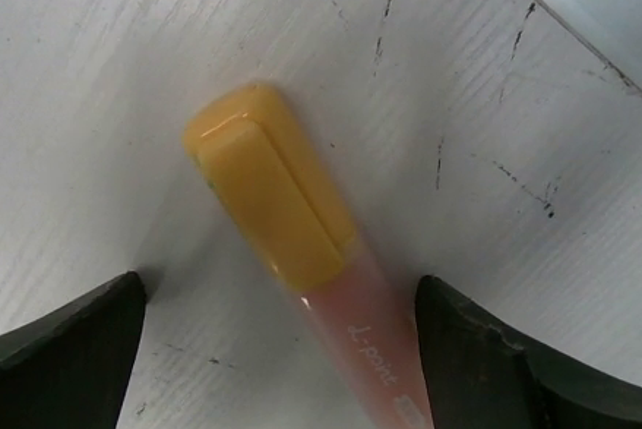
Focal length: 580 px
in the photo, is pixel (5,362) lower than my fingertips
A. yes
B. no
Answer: A. yes
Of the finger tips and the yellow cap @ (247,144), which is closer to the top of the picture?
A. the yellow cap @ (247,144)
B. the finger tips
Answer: A. the yellow cap @ (247,144)
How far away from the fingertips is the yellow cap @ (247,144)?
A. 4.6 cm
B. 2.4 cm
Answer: A. 4.6 cm
